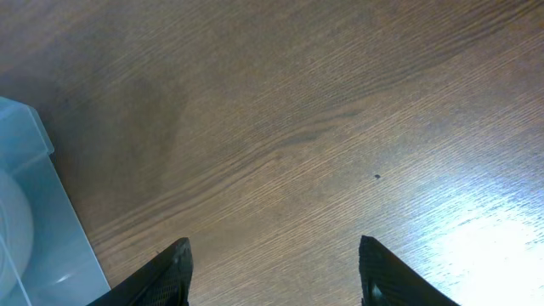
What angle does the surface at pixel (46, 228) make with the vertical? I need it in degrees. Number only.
90
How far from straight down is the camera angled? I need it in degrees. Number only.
7
